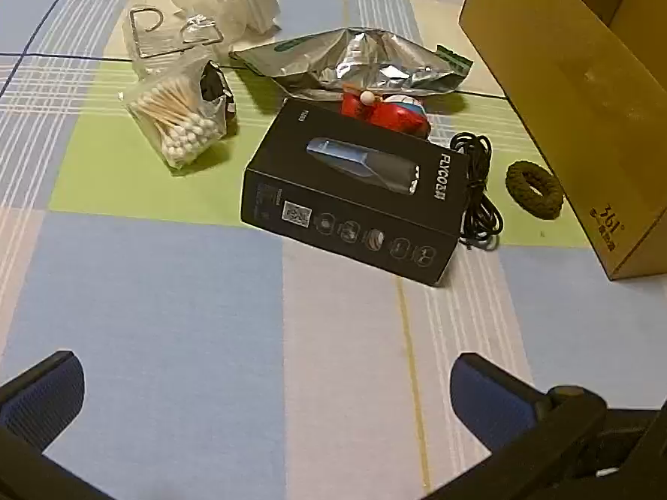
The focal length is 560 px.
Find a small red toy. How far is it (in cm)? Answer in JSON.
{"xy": [388, 113], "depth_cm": 37.3}
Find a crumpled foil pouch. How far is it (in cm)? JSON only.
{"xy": [358, 64], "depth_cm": 42.5}
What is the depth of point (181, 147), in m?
0.356
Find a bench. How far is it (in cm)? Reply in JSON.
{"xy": [148, 286], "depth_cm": 30.6}
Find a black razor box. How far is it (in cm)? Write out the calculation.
Position in the image: (354, 196)
Opposite edges: (256, 152), (461, 222)
Apparent size = sqrt((461 - 256)**2 + (222 - 152)**2) = 217 px
Physical size ~ 12.3 cm
Distance from the camera = focal length * physical size / apparent size = 560 * 12.3 / 217 = 31.7 cm
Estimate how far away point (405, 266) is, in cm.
32.2
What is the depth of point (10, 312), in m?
0.283
